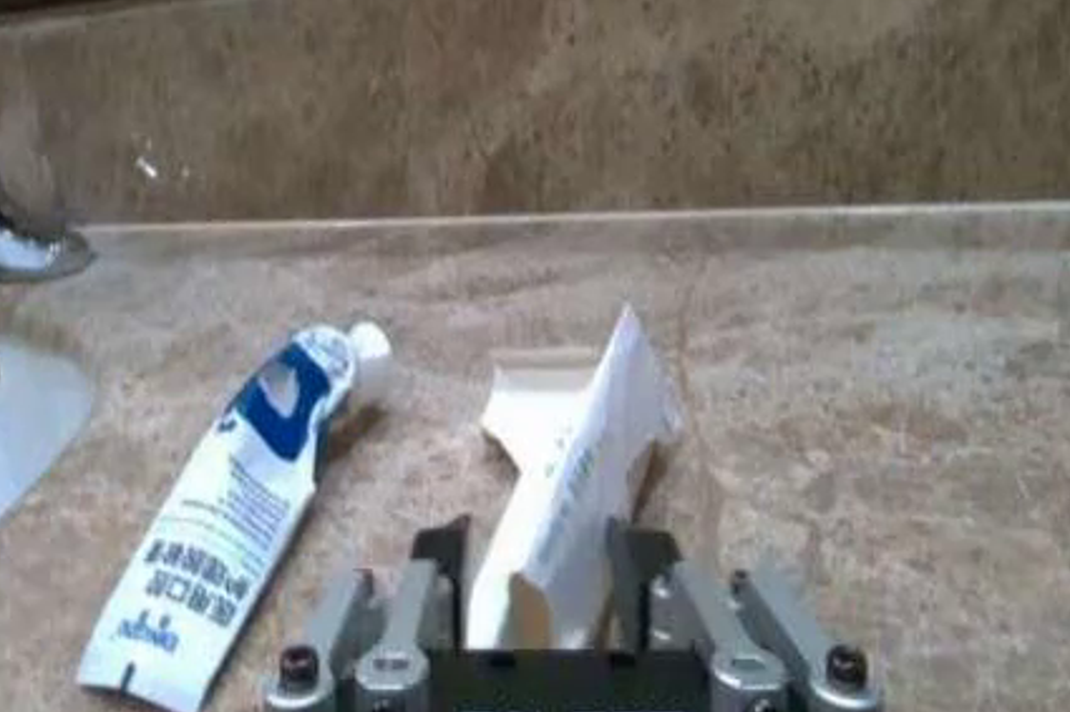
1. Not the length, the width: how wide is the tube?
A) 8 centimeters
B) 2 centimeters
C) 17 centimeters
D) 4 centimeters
D
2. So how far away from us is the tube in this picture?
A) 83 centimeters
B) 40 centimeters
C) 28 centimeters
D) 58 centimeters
C
